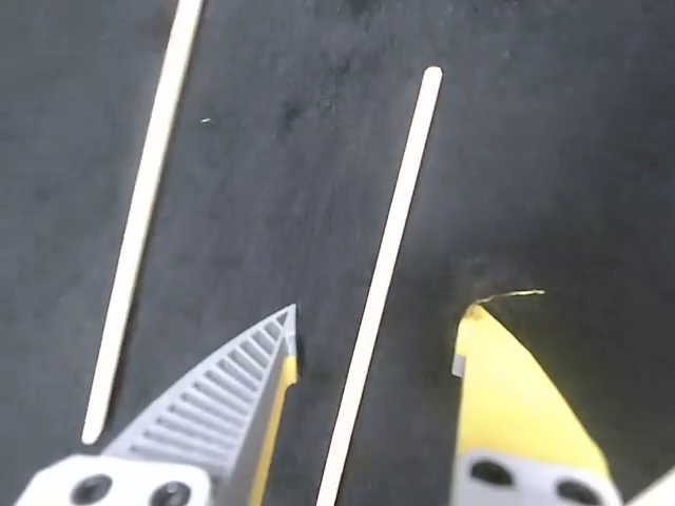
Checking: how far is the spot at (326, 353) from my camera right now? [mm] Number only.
167

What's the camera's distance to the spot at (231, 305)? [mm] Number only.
166

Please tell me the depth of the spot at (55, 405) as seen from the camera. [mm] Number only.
172

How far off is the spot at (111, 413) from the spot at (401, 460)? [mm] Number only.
104

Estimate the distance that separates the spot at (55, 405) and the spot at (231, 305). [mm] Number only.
74

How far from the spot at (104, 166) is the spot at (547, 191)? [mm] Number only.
149

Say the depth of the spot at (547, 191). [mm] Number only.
160

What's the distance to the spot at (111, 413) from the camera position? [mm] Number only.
172

